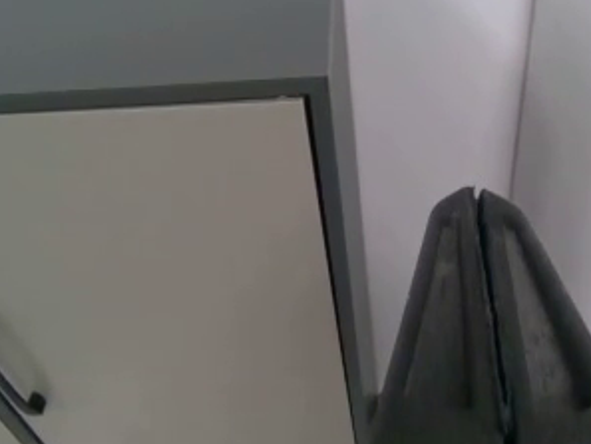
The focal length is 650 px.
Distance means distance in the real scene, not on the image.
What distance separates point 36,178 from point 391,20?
12.23 inches

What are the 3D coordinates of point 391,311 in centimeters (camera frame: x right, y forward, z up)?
(11.6, 77.7, -10.9)

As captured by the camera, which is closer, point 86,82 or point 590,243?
point 86,82

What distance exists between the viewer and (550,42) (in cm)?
45.8

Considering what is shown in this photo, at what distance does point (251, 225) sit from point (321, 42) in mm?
98

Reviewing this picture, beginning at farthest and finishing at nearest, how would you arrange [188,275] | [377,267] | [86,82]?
[377,267], [188,275], [86,82]

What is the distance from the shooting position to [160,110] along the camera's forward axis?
0.995ft

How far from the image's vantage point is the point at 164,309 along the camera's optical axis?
0.390m

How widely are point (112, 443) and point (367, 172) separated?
0.322 m

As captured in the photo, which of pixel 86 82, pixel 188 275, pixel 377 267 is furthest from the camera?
pixel 377 267

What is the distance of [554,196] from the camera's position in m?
0.475

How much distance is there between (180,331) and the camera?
40.4 centimetres

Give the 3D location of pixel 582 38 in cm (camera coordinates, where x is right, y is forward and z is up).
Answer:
(18.0, 38.8, 11.7)

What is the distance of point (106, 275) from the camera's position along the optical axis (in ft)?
1.228

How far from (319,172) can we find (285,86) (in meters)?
0.048

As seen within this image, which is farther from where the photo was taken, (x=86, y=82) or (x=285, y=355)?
(x=285, y=355)

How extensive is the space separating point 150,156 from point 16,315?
5.70 inches

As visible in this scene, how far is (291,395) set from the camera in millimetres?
448

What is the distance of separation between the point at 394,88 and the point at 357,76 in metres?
0.034

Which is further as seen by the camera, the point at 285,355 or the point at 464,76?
the point at 464,76

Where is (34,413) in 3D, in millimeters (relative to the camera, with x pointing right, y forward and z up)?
(-164, 455, -124)

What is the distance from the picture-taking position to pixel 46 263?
0.369m

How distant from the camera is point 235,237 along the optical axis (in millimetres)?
350
